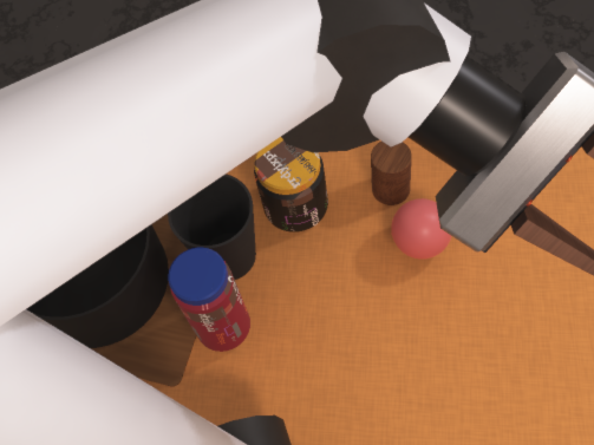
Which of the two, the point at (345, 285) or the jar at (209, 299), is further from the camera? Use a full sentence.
Of the point at (345, 285) and the jar at (209, 299), the one farther from the camera is the point at (345, 285).
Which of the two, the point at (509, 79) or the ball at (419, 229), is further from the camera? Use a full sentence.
Of the point at (509, 79) and the ball at (419, 229), the one farther from the camera is the point at (509, 79).
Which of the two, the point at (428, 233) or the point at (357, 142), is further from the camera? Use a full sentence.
Of the point at (428, 233) and the point at (357, 142), the one farther from the camera is the point at (428, 233).
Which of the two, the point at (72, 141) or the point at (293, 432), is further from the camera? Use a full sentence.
Of the point at (72, 141) and the point at (293, 432), the one farther from the camera is the point at (293, 432).
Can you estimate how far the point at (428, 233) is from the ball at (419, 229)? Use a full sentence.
The 3D distance between the ball at (419, 229) and the point at (428, 233) comes to 0.009 m.
